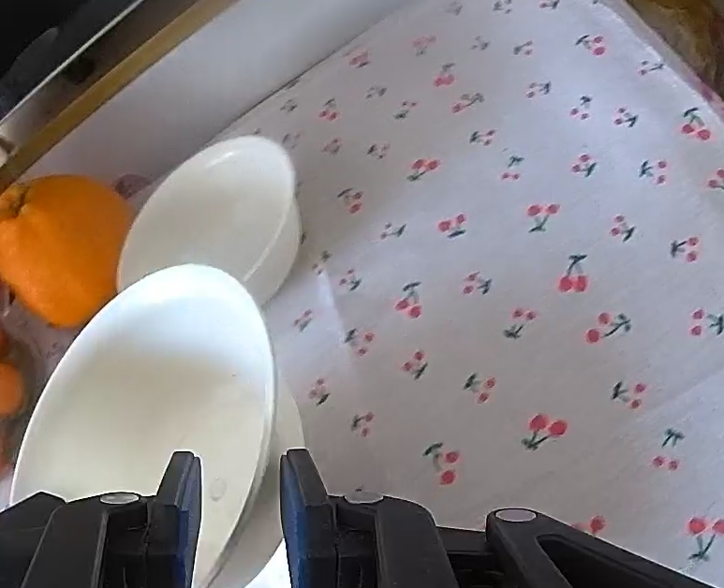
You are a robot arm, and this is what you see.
How far away from the viewer does the surface at column 488, row 569 sit? Round it.
From the lens, the surface at column 488, row 569 is about 3 inches away.
How far off is the surface at column 123, row 117 from whoever took this picture? Round it.
Seen from the camera, the surface at column 123, row 117 lies at a depth of 18 inches.
I want to know how far the surface at column 537, row 411 is from the camera. Round it.
The surface at column 537, row 411 is at a depth of 10 inches.
